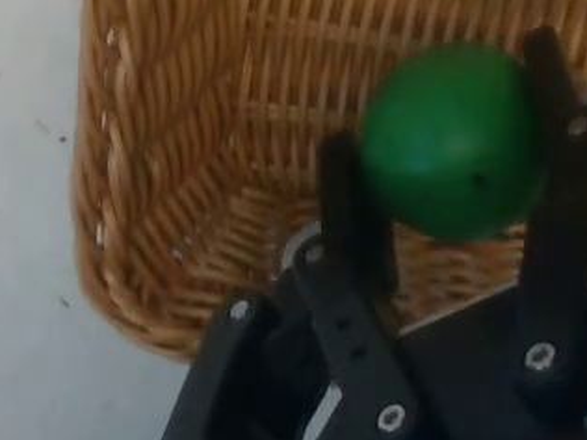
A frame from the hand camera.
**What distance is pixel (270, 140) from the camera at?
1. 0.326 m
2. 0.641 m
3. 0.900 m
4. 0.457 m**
1

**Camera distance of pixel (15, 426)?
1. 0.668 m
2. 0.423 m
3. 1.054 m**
2

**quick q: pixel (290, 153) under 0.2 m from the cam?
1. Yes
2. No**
2

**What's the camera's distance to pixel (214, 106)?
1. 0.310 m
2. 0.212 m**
1

